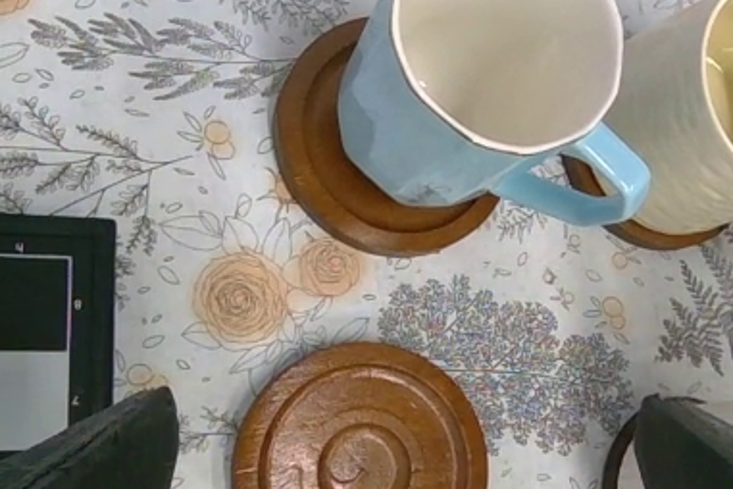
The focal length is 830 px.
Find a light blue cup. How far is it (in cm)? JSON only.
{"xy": [480, 83], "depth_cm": 34.7}
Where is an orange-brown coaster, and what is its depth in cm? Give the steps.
Location: (362, 461)
Edge pixels: (233, 474), (485, 474)
Apparent span = 485 − 233 = 252 px
Physical span ≈ 10.8 cm
Depth = focal length × physical span ÷ apparent span = 830 × 10.8 ÷ 252 = 35.6 cm
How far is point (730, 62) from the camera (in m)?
0.405
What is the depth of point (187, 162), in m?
0.348
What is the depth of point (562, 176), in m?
0.408
